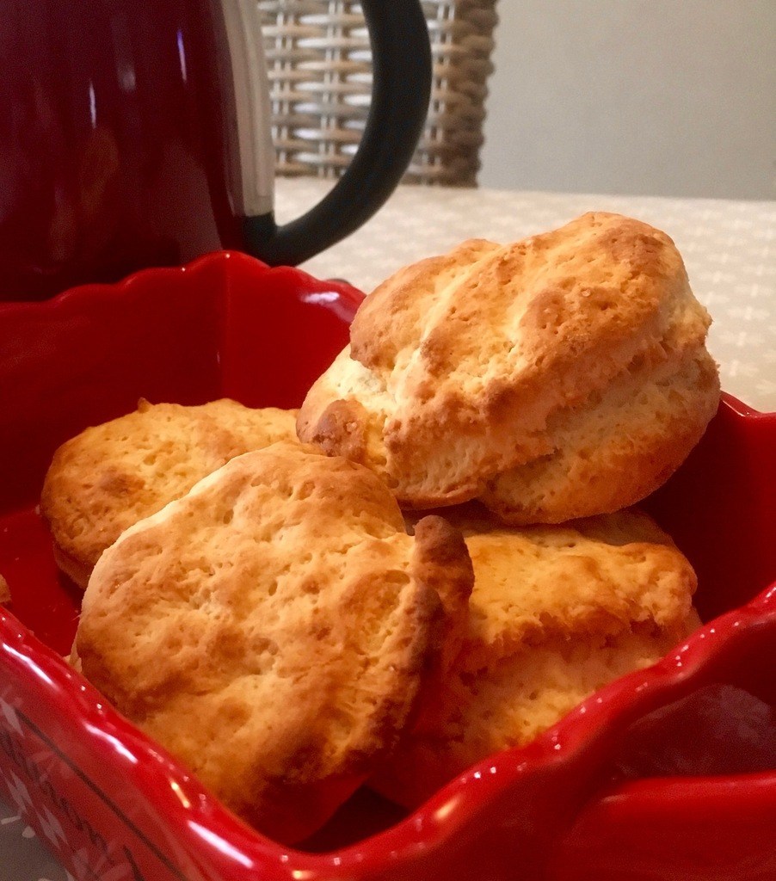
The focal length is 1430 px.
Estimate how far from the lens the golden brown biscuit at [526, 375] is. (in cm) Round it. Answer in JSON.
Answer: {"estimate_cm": 23}
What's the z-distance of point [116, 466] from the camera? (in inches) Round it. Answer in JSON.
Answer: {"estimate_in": 12}
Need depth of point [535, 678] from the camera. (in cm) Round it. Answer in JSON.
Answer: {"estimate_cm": 22}
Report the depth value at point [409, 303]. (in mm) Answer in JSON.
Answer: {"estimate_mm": 264}
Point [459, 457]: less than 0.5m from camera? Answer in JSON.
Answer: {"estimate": true}
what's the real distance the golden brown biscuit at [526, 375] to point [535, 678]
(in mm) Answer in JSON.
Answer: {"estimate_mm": 49}
